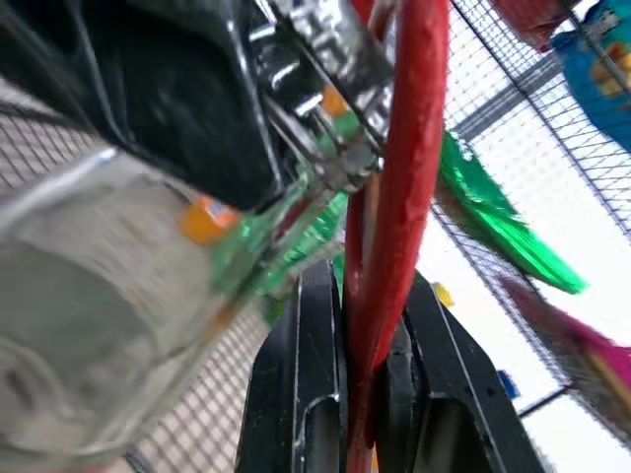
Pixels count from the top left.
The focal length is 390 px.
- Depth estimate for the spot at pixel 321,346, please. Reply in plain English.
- In this image, the depth of the spot at pixel 321,346 is roughly 6.2 centimetres.
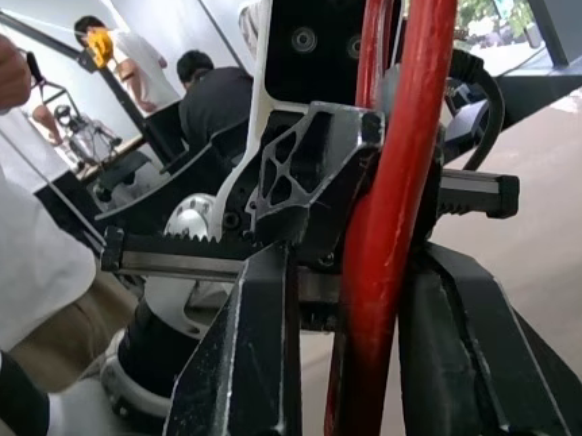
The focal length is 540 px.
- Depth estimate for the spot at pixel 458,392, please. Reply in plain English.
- In this image, the depth of the spot at pixel 458,392 is roughly 6.2 centimetres.
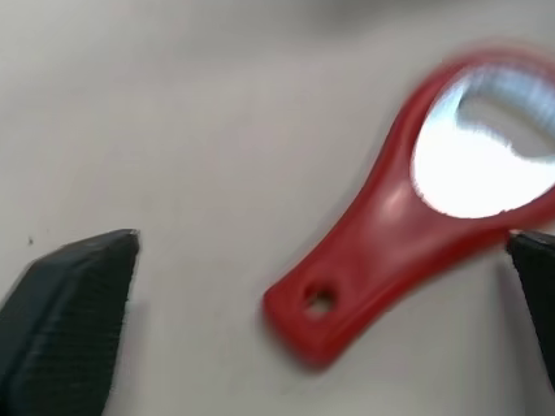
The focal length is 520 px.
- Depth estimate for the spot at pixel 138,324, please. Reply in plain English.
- In this image, the depth of the spot at pixel 138,324 is roughly 10.7 centimetres.
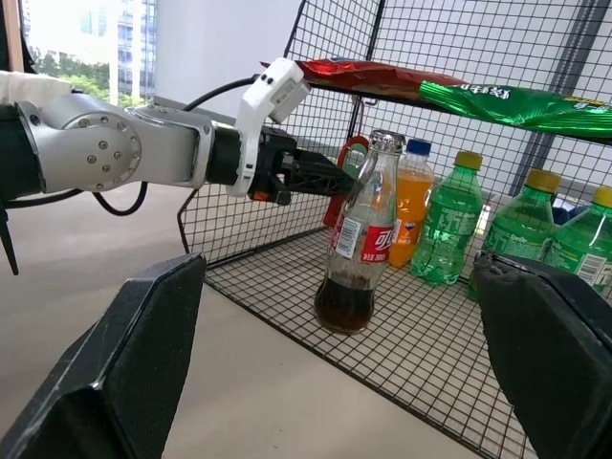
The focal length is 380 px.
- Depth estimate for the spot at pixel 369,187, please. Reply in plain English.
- In this image, the depth of the spot at pixel 369,187 is roughly 30.0 centimetres.
